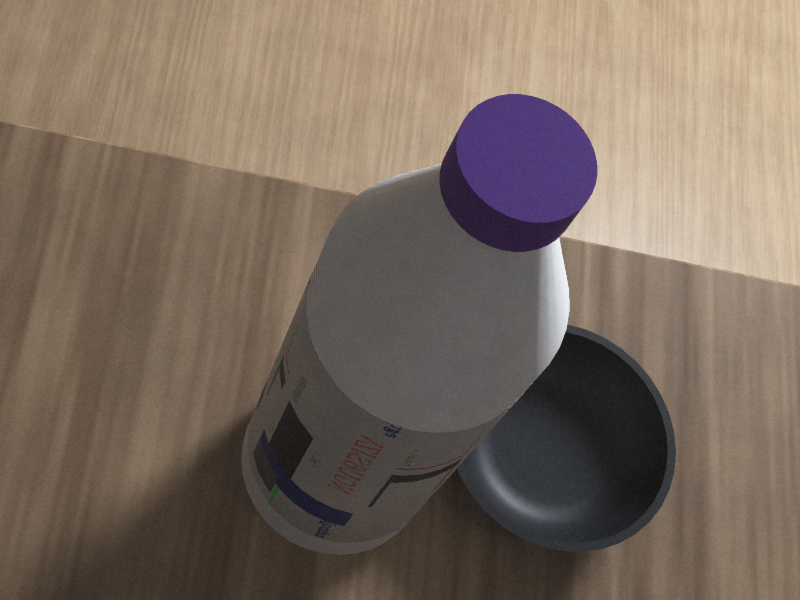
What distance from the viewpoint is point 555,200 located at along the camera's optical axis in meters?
0.28

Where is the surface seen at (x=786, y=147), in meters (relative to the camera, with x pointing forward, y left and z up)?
(1.535, -0.432, 0.170)

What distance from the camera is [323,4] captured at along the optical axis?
4.806 ft

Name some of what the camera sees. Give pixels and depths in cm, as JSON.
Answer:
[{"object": "bottle", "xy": [419, 328], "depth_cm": 30.5}]

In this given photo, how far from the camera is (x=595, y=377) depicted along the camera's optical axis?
479 millimetres

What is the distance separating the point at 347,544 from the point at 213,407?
64 mm

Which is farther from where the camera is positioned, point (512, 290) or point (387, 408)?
point (387, 408)

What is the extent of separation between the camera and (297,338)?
352mm

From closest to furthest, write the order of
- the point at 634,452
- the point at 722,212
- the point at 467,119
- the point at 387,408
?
the point at 467,119 → the point at 387,408 → the point at 634,452 → the point at 722,212

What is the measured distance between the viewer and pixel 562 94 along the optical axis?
4.892 ft

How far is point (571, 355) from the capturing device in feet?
1.57

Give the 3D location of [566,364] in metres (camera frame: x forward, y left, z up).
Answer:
(0.479, -0.058, -0.022)

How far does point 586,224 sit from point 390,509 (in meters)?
1.06

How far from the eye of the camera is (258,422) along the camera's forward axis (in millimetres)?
411

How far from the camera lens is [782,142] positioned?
1.54 meters

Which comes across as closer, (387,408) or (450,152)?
(450,152)

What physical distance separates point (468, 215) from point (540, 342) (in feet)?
0.17

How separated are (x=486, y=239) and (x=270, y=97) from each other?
1146 millimetres
